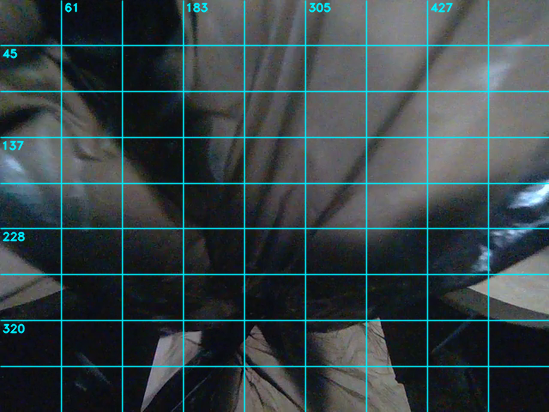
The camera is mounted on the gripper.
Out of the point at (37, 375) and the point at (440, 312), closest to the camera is the point at (37, 375).
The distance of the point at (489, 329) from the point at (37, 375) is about 9.0 cm.
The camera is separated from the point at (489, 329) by 6.6 cm.
